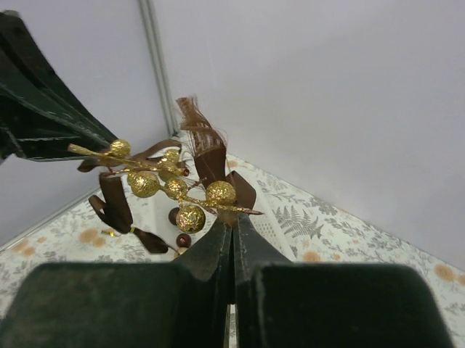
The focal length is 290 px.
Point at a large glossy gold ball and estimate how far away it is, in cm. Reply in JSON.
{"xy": [220, 191], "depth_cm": 13.5}
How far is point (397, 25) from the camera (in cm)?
45.0
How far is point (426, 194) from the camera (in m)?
0.584
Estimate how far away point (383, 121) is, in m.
0.553
